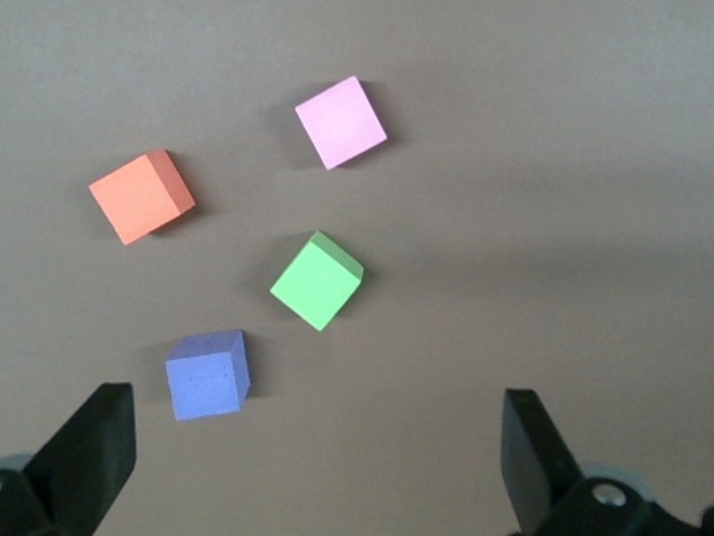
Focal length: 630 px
> In a NumPy image array indexed as img[row, col] with row 0 at the top, is the row index of the orange block @ (144, 194) larger than that of the purple block @ (209, 372)? Format: JSON
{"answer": "no"}
> Picture this frame reflected across its vertical center line. On which side of the purple block @ (209, 372), left or right, does the pink block @ (341, 121) land? Format: JSON
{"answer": "left"}
> Tap the orange block @ (144, 194) on its right side, camera view. Does the orange block @ (144, 194) end up farther or closer, relative to the green block @ (323, 275)? Format: JSON
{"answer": "farther"}
> If a pointer moved straight across the picture from left to right, would it pass the green block @ (323, 275) before the purple block @ (209, 372)? Format: JSON
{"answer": "no"}
